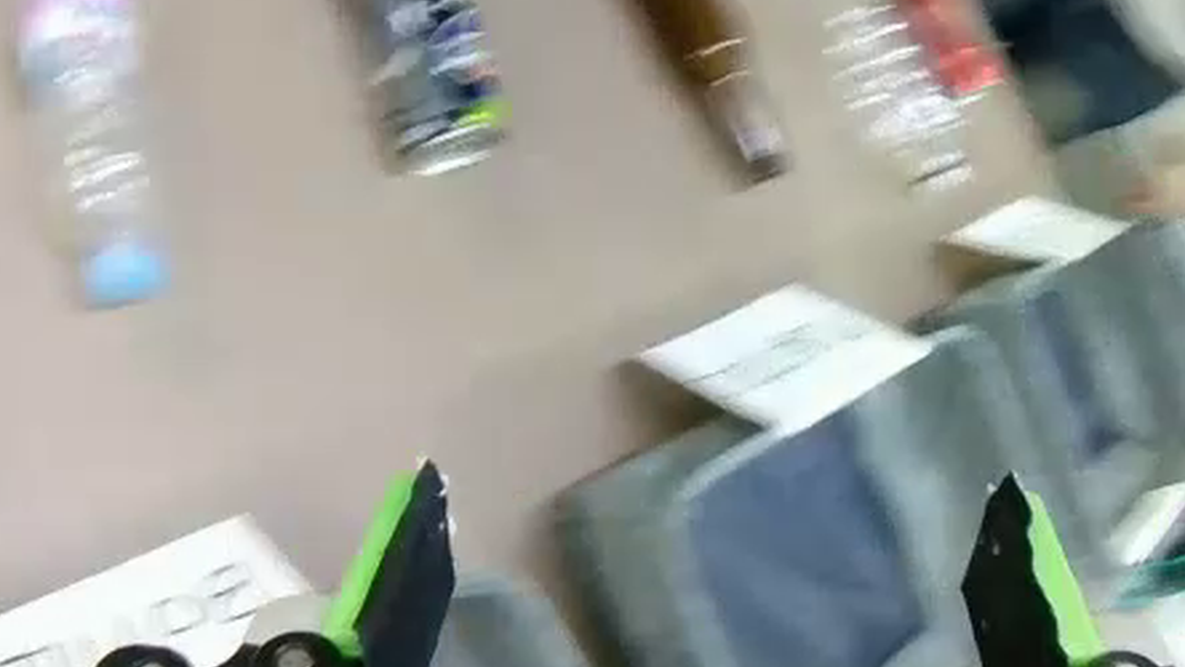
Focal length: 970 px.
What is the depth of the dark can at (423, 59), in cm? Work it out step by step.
Physical size ≈ 6.3 cm
Edge pixels: (372, 75), (485, 42)
Size in the image = √((485 − 372)² + (75 − 42)²) = 118 px
Distance = focal length × physical size ÷ size in the image = 970 × 6.3 ÷ 118 = 51.8 cm
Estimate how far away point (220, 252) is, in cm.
41.6
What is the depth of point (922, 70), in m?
0.845
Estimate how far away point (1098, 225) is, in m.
0.756
